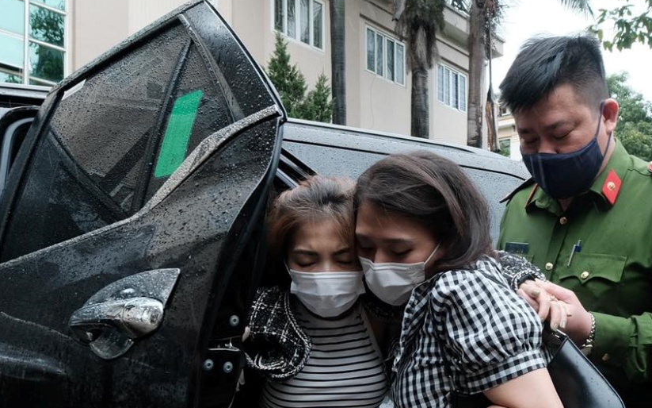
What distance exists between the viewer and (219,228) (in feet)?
4.99

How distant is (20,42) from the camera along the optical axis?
1387 cm

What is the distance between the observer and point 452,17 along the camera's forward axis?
2243cm

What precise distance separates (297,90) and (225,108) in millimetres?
13633

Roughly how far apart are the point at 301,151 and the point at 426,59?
16.1 m

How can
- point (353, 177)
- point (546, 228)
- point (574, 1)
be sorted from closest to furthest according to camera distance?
1. point (546, 228)
2. point (353, 177)
3. point (574, 1)

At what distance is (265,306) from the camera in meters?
1.71

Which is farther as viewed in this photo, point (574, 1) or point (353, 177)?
point (574, 1)

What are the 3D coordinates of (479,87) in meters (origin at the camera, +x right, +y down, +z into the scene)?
(3.16, -2.35, 18.29)

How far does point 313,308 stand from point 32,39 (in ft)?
43.8

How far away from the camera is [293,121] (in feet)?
8.98

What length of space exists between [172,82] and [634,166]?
3.26ft

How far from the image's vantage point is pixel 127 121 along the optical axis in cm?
200

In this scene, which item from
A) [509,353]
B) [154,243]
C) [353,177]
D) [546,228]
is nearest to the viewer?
[509,353]

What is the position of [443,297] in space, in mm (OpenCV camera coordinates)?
(192, 152, 1439)

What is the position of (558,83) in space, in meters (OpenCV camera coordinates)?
(0.47, -0.24, 1.78)

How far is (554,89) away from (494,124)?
18430 mm

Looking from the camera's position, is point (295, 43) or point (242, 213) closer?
point (242, 213)

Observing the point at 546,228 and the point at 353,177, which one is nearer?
the point at 546,228

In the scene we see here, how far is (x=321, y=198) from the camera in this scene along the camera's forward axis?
5.43 feet

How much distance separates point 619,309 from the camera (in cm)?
181

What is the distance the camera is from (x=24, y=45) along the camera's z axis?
45.7 feet

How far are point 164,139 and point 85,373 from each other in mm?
524
